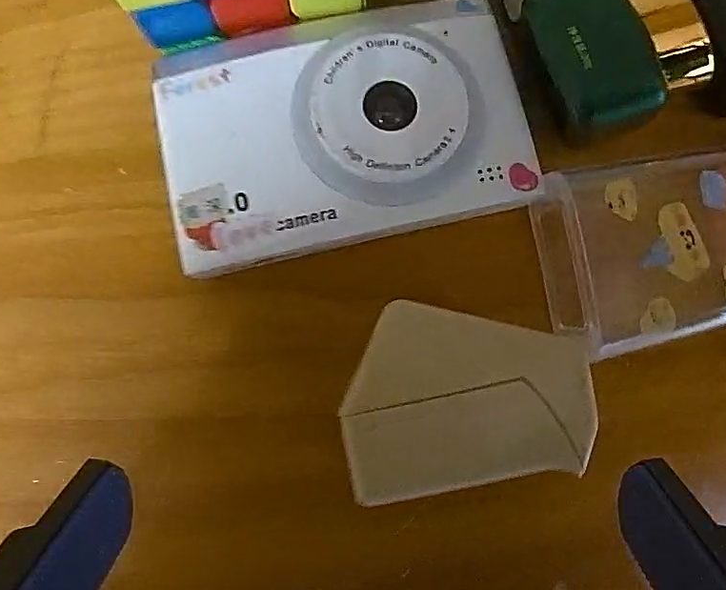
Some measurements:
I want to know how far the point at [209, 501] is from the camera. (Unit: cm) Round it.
Approx. 15 cm
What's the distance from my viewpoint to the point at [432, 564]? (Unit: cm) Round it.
Approx. 15 cm
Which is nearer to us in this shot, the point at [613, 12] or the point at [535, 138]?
The point at [613, 12]
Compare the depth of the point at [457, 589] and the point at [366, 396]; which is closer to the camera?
The point at [366, 396]
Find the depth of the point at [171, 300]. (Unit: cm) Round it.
Approx. 15 cm
